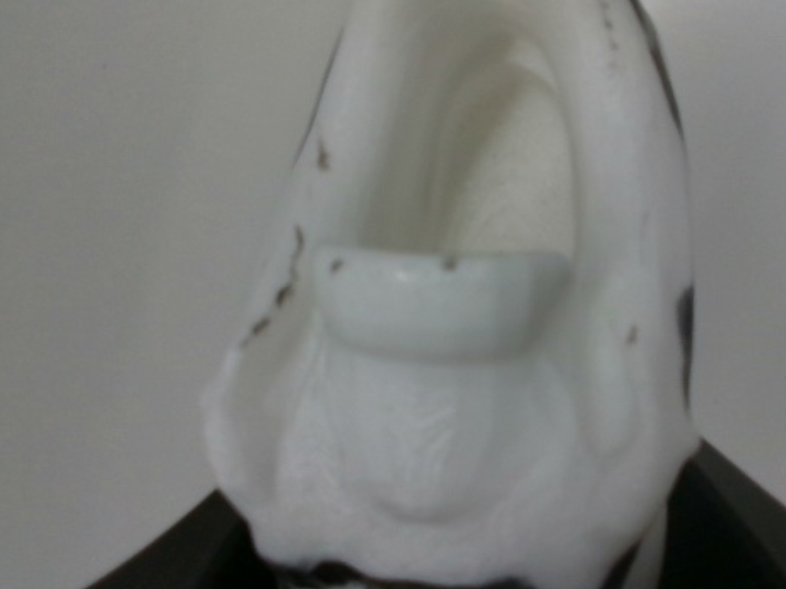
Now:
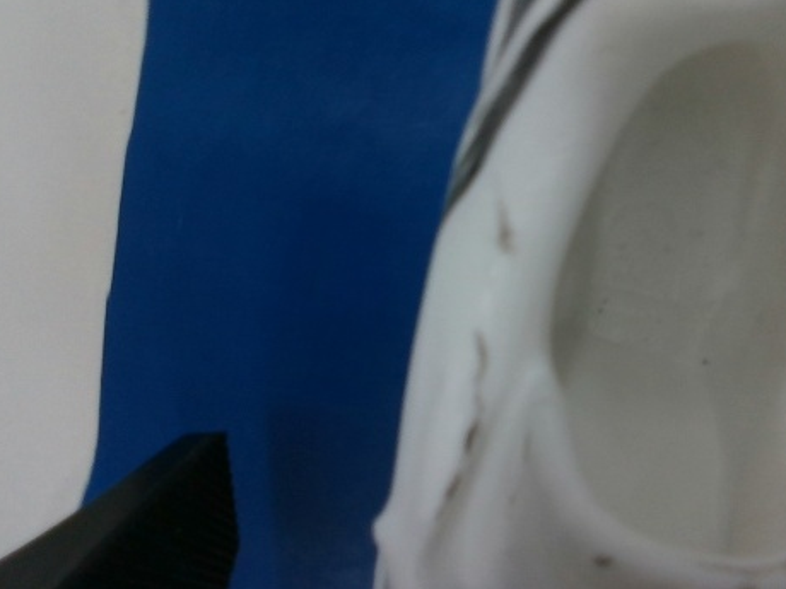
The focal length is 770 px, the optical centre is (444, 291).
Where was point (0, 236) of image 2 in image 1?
[181, 433]
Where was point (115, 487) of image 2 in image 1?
on the gripper
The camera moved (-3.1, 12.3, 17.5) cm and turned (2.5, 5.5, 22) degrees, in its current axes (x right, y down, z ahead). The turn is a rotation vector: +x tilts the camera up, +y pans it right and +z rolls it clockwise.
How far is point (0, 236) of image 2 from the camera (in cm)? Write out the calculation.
In image 1: (181, 433)
Lens distortion: small
With the camera's turn undone = (181, 433) rotated by (-2.5, -5.5, -22) degrees = (177, 580)
Parallax in y = 580 - 236 = 344 px
Pixels from centre = 580 - 291 = 289 px
Depth = (focal length · move down - pixels from centre · move ahead) / parallax = (770 · 12.3 - 289 · 17.5) / 344 = (9471 - 5057.5) / 344 = 4413.5 / 344 = 12.8 cm
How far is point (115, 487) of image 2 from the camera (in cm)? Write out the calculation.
In image 1: it moves with the camera, so can't triangulate
Estimated depth ≈ 10.1 cm
